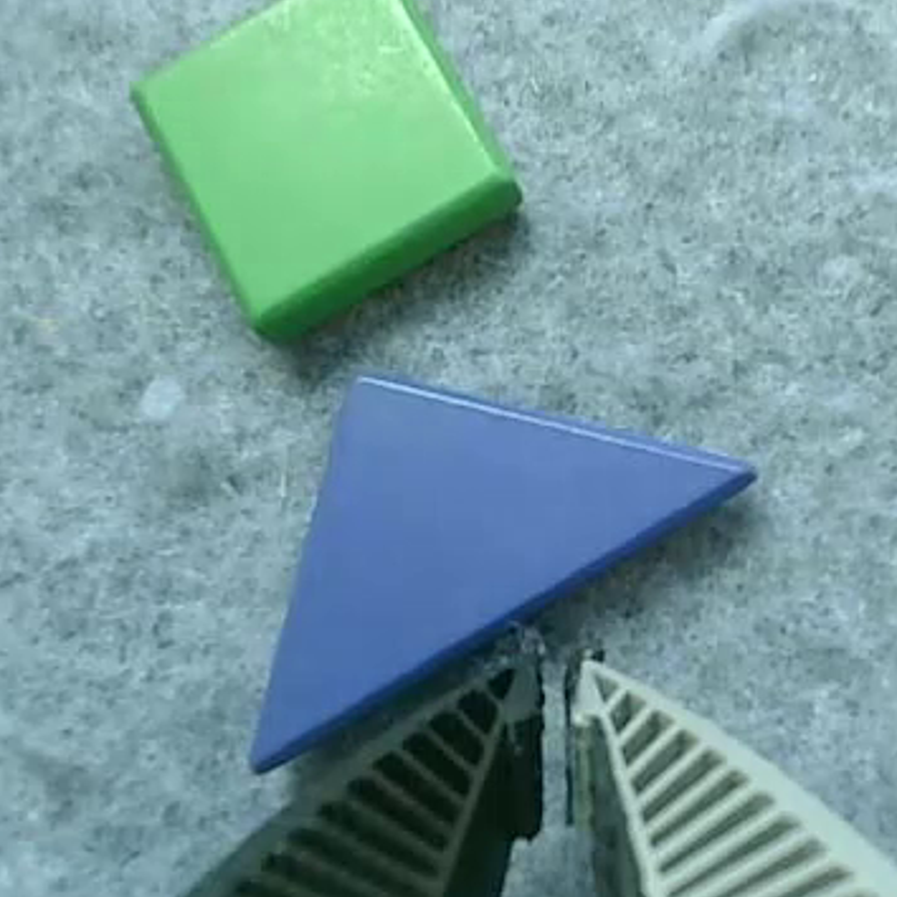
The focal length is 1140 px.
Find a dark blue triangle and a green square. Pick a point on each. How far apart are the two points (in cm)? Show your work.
Dark blue triangle: pixel (459, 548), depth ≈ 12.7 cm
Green square: pixel (320, 133), depth ≈ 13.4 cm
Offset in the image plane ≈ 5.1 cm
Depth offset = 13.4 - 12.7 = 0.7 cm
Straight-line distance = √(offset in the image plane² + depth offset²) = √(5.1² + 0.7²) = 5.1 cm
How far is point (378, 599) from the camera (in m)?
0.13
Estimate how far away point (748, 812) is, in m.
0.10
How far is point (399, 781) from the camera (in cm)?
10.7
